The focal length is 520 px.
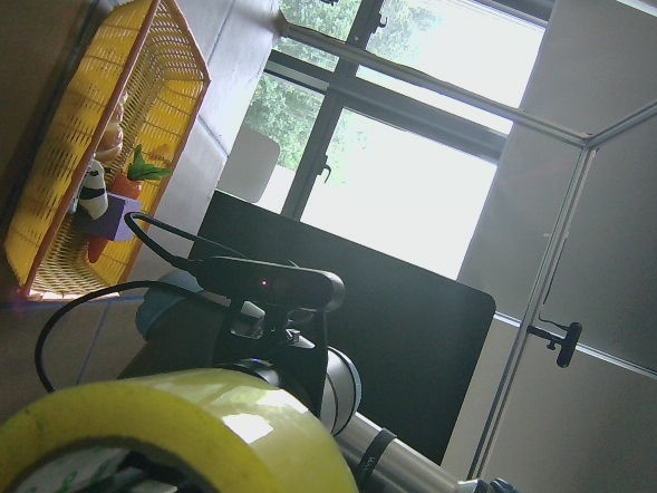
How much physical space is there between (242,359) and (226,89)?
0.978m

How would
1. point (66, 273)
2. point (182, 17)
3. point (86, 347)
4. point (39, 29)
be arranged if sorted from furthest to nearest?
point (86, 347)
point (66, 273)
point (182, 17)
point (39, 29)

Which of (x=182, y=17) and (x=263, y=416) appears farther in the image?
(x=182, y=17)

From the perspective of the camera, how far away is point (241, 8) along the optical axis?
3.624ft

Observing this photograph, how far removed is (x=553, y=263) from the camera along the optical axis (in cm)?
144.2

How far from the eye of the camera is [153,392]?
6.47 inches

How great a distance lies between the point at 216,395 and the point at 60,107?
56.2 cm

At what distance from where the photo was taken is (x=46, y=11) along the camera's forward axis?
0.541 metres

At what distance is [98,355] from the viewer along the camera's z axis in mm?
1033

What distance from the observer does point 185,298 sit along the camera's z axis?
1.553 ft

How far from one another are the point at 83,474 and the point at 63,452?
11mm

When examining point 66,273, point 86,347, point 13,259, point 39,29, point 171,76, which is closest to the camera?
point 39,29

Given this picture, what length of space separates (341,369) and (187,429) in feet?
1.007

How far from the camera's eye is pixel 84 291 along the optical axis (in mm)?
724

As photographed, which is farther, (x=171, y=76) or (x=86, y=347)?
(x=86, y=347)

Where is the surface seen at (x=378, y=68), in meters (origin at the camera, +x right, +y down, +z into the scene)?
(0.138, -0.488, 1.426)

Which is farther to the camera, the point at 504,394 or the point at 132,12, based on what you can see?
the point at 504,394

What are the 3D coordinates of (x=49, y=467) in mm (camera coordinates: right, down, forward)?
(-91, 72, 170)

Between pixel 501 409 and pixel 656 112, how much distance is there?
850mm

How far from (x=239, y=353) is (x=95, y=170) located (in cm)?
40.3

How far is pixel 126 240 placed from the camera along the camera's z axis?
776 millimetres

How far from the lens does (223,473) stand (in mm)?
150

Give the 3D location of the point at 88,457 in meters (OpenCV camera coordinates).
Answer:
(-0.081, 0.071, 0.176)
